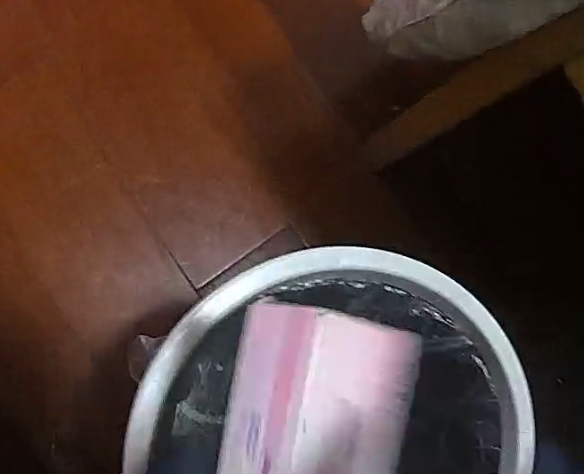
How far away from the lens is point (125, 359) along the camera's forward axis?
50.0cm

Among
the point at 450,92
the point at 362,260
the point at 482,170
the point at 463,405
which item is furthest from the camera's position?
the point at 482,170

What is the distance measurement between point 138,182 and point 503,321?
45.2cm

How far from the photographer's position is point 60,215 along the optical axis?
0.506 meters

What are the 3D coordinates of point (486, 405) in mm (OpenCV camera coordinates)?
(127, 109, 329)

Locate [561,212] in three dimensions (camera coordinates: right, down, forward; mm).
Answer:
(367, -41, 687)

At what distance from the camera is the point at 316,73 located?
613 millimetres

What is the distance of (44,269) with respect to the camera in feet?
1.616

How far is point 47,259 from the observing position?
1.623 feet

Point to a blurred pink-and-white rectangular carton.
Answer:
(310,463)

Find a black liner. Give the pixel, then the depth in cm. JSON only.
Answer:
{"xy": [458, 449], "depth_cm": 35.3}

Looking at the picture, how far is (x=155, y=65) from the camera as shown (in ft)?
1.834

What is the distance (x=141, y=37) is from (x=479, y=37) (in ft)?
1.231

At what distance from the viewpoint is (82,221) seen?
51.1 cm

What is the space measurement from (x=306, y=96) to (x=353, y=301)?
0.335m

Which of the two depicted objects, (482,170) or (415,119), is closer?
(415,119)

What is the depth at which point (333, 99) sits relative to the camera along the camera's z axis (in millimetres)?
614

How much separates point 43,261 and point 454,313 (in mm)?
384

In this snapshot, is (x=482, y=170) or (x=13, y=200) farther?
(x=482, y=170)
